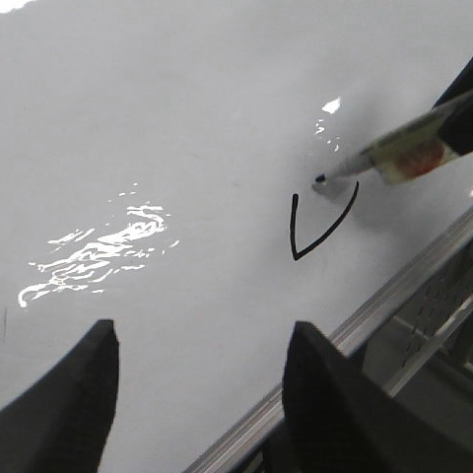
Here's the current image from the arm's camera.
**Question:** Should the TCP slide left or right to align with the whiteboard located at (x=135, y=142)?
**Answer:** left

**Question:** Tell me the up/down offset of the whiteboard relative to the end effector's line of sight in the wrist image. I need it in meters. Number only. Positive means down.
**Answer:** -0.016

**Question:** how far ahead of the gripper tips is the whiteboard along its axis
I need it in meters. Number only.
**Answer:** 0.169

